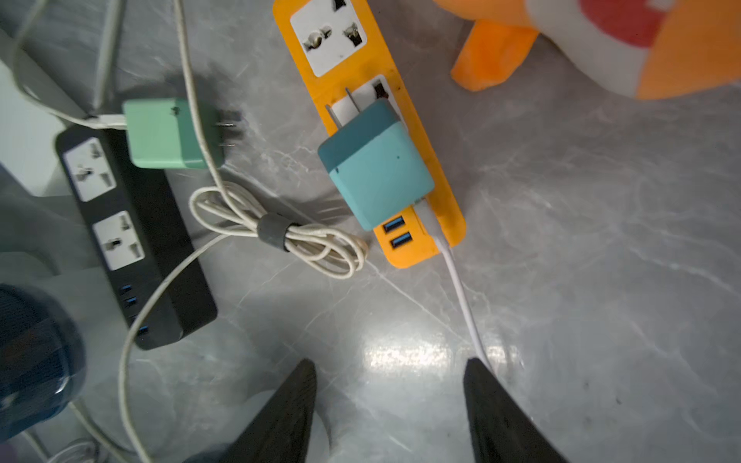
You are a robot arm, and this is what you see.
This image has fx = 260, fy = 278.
**Question:** What's the length of the vector from the orange power strip seen at (412, 256) to the teal adapter seen at (377, 168)?
**Answer:** 0.055 m or so.

**Question:** Any idea how wide the teal adapter seen at (377, 168) is?
**Answer:** Looks like 0.040 m.

**Question:** From this vantage point, how far off is the orange power strip seen at (412, 256)?
**Answer:** Around 0.149 m.

